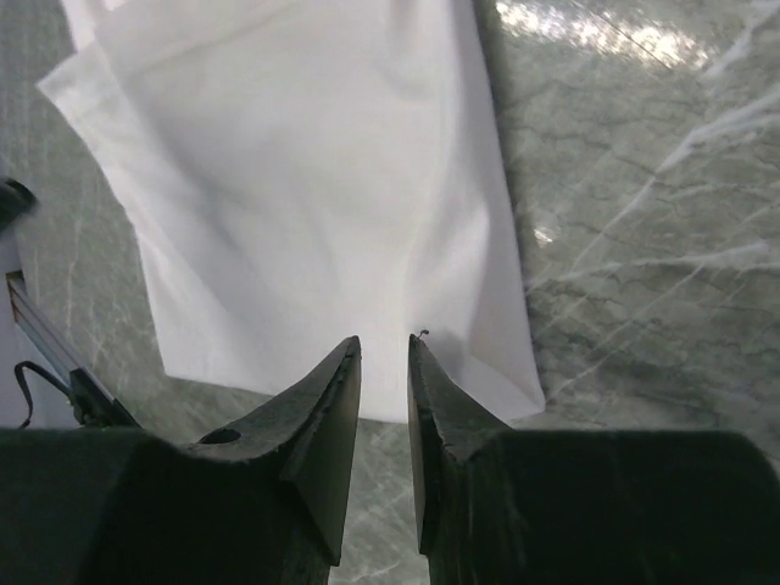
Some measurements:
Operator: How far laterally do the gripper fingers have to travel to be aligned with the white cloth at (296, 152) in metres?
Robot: 0.039m to the left, more or less.
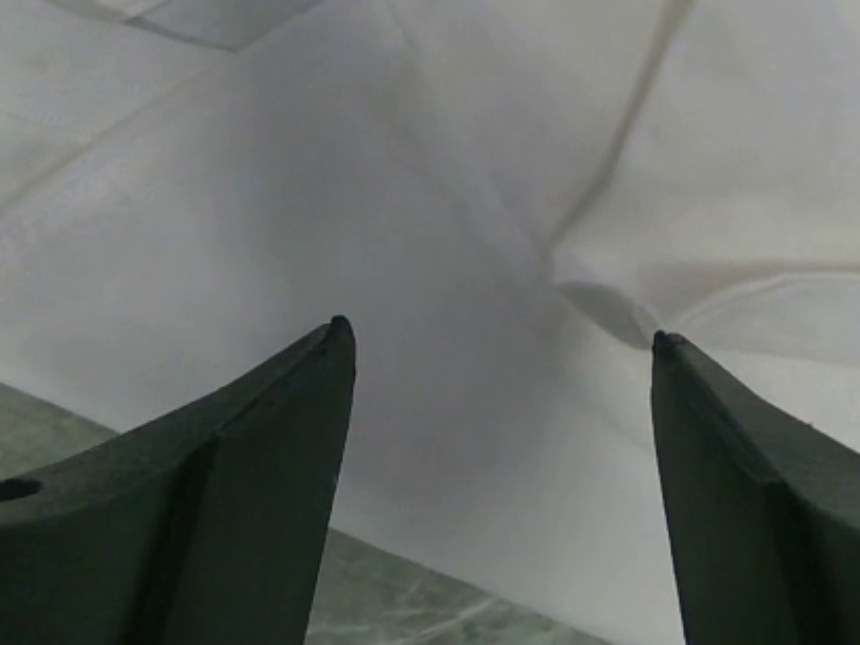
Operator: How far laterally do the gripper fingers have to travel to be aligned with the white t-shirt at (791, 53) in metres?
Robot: 0.066m to the right, more or less.
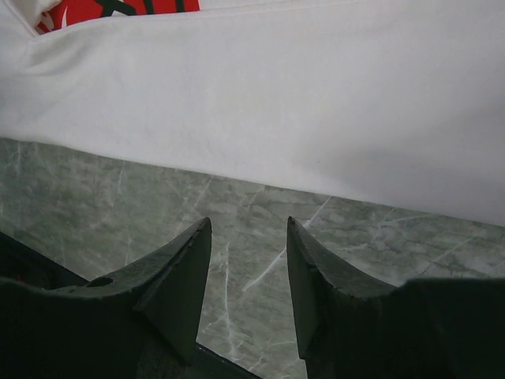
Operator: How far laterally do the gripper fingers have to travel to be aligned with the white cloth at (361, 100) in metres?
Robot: 0.062m to the right, more or less.
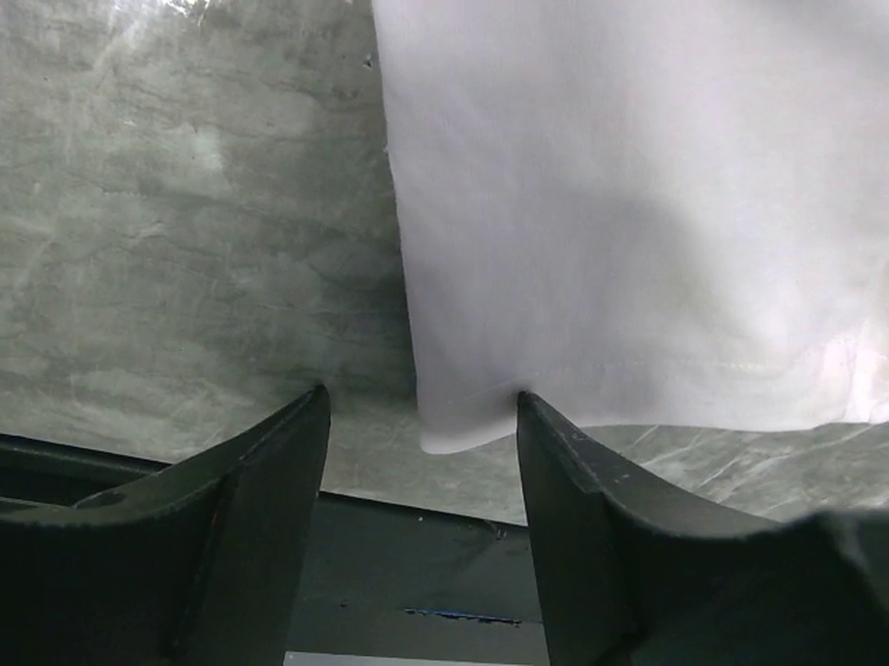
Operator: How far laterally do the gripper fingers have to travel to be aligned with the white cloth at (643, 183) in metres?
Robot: 0.047m to the right, more or less.
